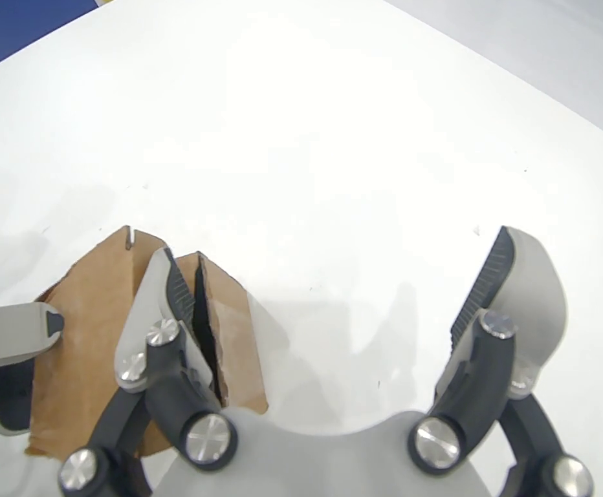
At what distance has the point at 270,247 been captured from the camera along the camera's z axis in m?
0.245

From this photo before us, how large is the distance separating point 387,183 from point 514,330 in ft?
0.685

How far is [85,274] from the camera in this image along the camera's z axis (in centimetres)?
13.1

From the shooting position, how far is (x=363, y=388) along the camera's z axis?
0.669 ft

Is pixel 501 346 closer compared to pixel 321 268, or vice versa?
pixel 501 346

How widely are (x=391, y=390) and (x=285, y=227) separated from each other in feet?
0.454

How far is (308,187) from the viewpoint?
264 mm

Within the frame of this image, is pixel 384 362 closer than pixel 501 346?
No

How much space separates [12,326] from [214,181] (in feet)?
0.592

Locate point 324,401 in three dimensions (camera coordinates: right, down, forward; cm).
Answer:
(1.7, 9.8, 20.3)

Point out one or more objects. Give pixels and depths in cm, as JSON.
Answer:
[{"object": "carton", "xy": [81, 318], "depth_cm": 12.6}, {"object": "table", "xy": [348, 97], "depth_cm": 30.1}]

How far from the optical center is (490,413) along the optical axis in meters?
0.060

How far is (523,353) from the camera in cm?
7.1

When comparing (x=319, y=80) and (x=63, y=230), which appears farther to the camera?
(x=319, y=80)

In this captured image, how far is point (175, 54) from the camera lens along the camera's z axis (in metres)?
0.338

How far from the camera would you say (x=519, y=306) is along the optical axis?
0.244 ft

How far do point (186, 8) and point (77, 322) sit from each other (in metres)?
0.417

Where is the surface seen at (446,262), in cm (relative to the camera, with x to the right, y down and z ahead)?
(11.3, 1.0, 23.2)
